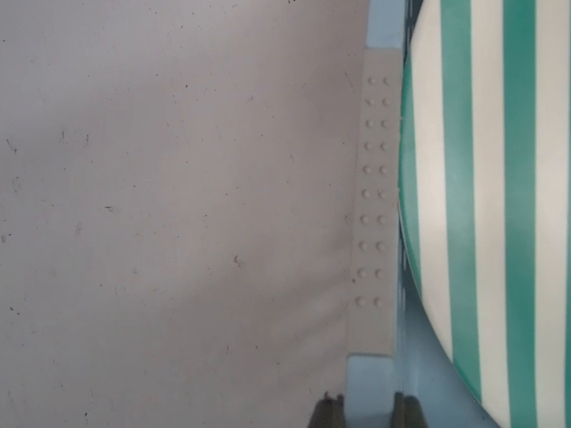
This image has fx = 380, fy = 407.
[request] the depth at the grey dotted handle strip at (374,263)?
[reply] It's roughly 4.2 inches from the lens.
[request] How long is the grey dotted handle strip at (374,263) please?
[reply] I'd put the grey dotted handle strip at (374,263) at 3.4 inches.
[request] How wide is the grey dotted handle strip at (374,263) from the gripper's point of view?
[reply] 0.5 inches wide.
